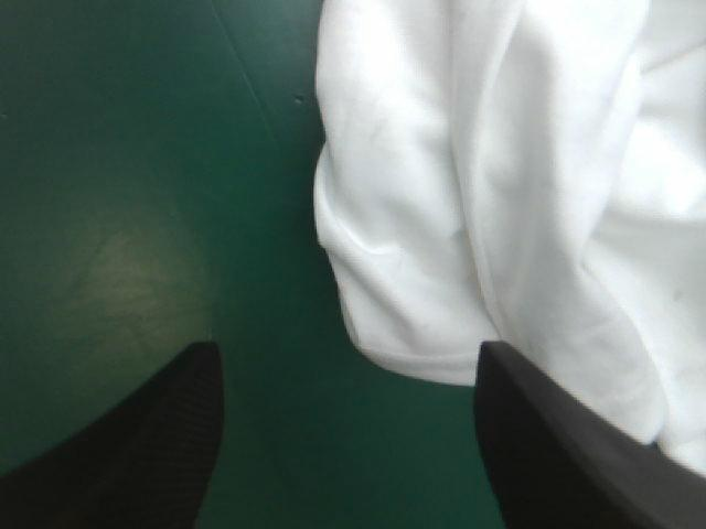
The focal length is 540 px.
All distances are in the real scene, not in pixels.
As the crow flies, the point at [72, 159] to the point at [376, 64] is ten centimetres.
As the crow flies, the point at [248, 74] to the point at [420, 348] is ten centimetres.
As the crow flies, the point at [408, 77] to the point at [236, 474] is fifteen centimetres.
